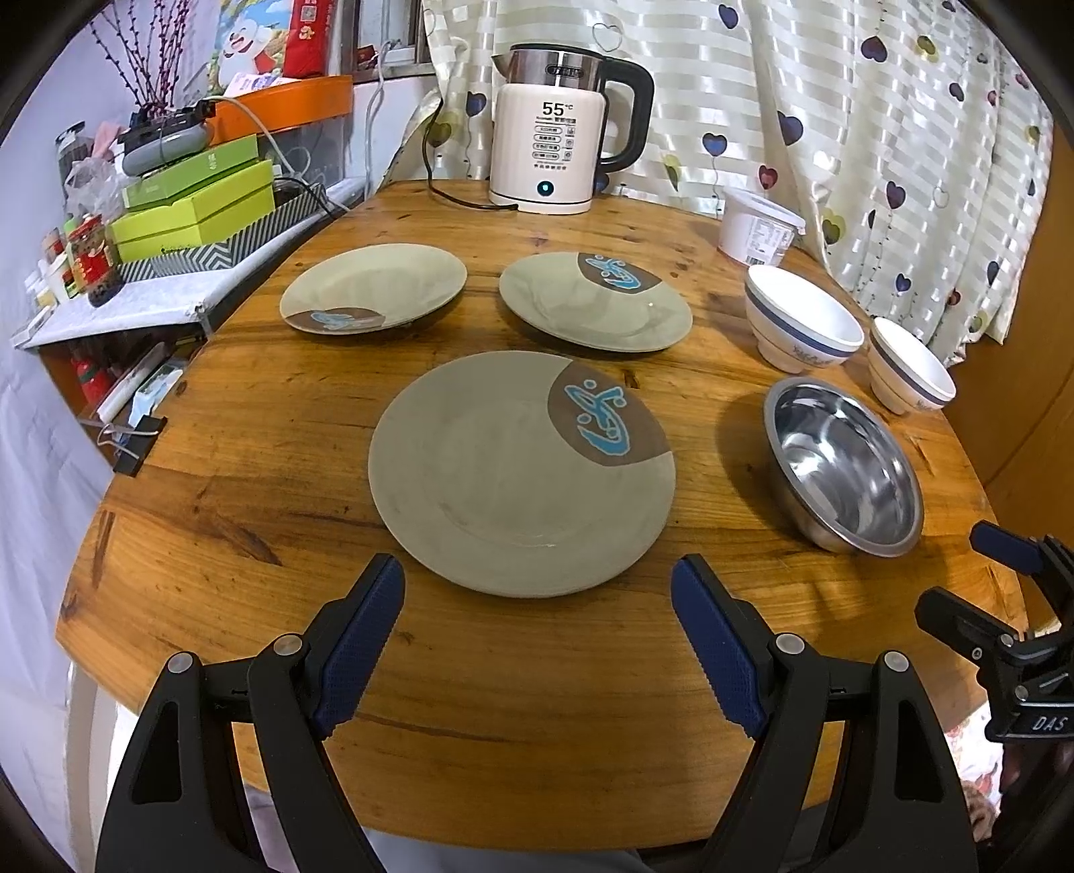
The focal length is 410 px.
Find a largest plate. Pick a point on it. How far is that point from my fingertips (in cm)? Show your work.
Where the fingertips would meet: pixel (533, 557), depth ≈ 13.1 cm
Largest plate: pixel (520, 474), depth ≈ 20.1 cm
Ahead = object depth - fingertip depth = 20.1 - 13.1 = 7.0 cm
Right of the fingertips ≈ -0.6 cm
Down from the fingertips ≈ -2.3 cm
Straight-line distance = √(ahead² + right² + down²) = √(7.0² + (-0.6)² + (-2.3)²) = 7.4 cm
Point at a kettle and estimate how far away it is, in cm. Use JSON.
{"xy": [550, 104], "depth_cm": 35.8}
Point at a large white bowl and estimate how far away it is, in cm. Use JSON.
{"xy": [799, 326], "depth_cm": 23.5}
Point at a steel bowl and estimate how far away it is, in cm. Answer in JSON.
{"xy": [844, 480], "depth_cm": 21.6}
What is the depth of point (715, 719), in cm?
13.3
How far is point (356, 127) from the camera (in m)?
0.542
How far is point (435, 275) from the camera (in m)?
0.303
